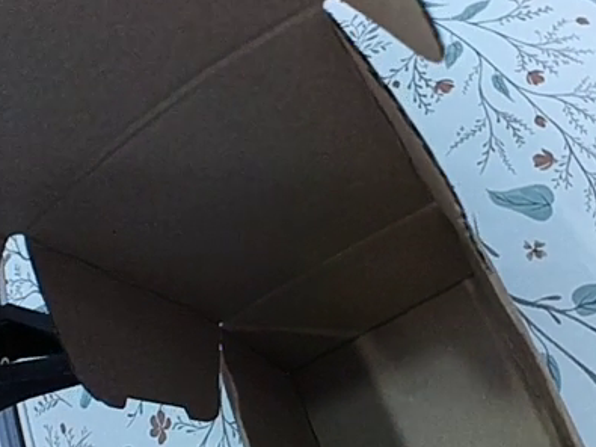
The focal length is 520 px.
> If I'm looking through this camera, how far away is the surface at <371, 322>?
23.2 cm.
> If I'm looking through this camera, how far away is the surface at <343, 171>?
15.4 cm.
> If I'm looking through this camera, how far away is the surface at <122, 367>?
14.9 cm.
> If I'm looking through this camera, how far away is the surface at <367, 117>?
14.0 cm.
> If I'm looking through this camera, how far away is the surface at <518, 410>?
19.2 cm.
